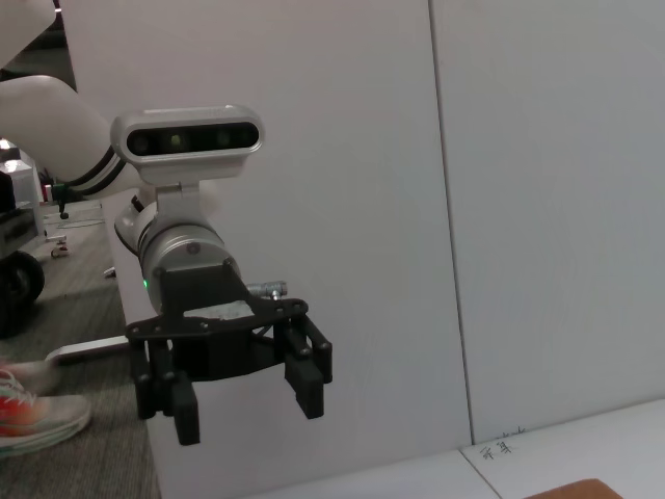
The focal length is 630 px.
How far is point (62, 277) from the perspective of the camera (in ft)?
11.757

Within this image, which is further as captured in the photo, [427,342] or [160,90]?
[427,342]

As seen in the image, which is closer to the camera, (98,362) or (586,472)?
(586,472)

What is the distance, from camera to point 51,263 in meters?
3.969

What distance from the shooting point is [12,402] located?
6.134ft

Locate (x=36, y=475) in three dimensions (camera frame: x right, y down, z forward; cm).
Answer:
(-78.7, 58.5, 165.3)

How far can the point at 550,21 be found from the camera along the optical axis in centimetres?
74.3

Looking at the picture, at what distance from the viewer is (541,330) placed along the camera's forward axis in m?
0.837

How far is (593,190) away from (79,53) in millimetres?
620

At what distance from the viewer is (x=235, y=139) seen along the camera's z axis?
0.402 m

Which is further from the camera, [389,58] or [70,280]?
[70,280]

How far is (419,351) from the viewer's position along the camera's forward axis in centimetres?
80.2

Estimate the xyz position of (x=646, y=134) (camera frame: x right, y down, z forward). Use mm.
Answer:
(391, -148, 807)

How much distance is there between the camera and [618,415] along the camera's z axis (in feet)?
2.839

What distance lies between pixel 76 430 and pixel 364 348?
4.607ft

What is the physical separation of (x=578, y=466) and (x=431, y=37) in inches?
20.94

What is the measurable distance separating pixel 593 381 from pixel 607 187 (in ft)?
0.873
